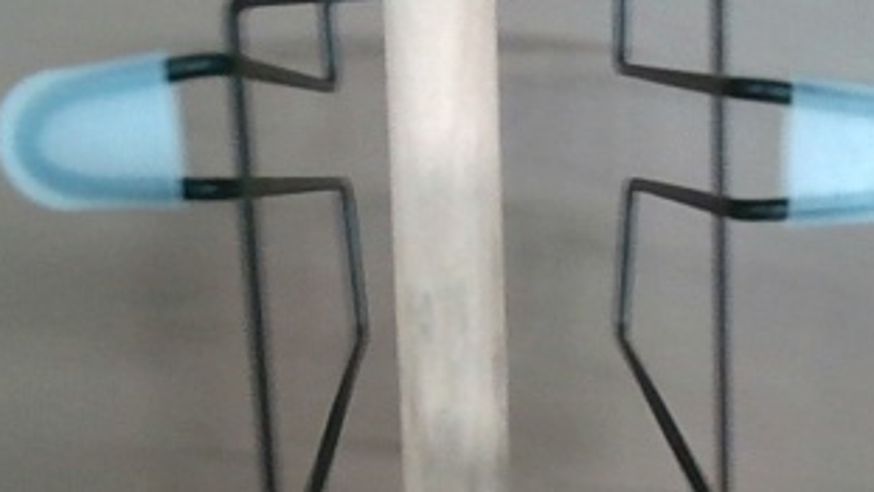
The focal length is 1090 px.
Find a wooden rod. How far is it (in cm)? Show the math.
Location: (439, 26)
Endpoints: (404, 389), (505, 384)
Size in pixels = √((505 − 404)² + (389 − 384)²) = 101 px
Actual size ≈ 1.3 cm
Distance from the camera = focal length × actual size / size in pixels = 1090 × 1.3 / 101 = 14.0 cm
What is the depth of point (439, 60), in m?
0.13
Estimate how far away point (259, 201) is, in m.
0.38
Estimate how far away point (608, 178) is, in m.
0.39
